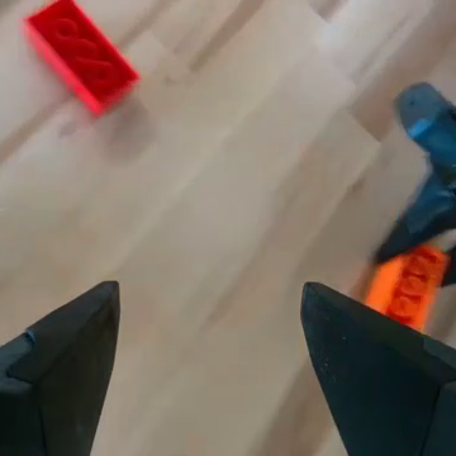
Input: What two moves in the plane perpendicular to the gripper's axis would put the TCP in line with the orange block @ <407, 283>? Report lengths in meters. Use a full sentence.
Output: To line the gripper up with the orange block @ <407, 283> in its own frame, it should move 0.145 meters to the right and 0.073 meters down.
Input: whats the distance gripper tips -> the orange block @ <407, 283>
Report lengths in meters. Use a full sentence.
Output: The Euclidean distance from the gripper fingertips to the orange block @ <407, 283> is 0.225 meters.
